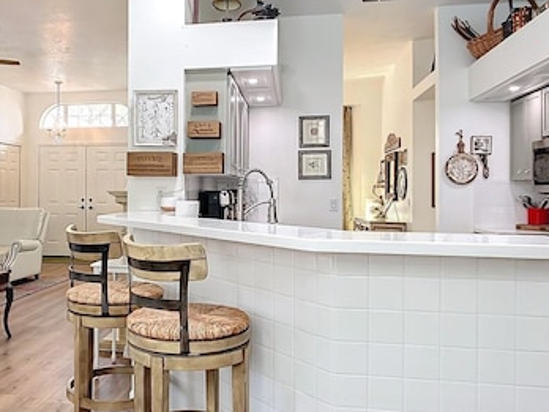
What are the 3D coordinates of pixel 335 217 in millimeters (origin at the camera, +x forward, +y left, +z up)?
(5595, -582, -103)

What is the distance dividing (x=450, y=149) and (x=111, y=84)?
5.56 metres

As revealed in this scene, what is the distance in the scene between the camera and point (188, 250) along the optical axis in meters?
1.83

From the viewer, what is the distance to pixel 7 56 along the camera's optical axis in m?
6.58

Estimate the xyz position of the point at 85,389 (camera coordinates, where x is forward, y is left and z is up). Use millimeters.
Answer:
(2335, 841, -815)

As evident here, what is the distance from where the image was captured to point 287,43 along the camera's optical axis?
5.55 m

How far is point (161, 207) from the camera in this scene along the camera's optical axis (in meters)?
3.67

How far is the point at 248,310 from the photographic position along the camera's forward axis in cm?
222

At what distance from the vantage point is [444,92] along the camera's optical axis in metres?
5.28

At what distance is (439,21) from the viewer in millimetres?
5289

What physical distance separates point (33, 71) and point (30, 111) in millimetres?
1788

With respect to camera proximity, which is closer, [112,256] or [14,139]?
[112,256]

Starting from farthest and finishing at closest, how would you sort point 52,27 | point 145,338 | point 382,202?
point 382,202 > point 52,27 > point 145,338

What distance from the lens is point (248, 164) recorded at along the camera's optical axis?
219 inches

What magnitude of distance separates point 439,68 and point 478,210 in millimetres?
1365

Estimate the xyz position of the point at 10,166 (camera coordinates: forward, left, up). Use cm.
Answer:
(861, 451, 67)

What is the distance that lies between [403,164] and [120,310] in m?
5.29

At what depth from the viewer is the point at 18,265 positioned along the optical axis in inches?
250

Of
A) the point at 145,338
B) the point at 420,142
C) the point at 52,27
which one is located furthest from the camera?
the point at 420,142

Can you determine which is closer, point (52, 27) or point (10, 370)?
point (10, 370)

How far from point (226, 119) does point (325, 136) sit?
188cm

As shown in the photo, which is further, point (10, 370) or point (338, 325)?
point (10, 370)

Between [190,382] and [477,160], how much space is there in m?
3.74
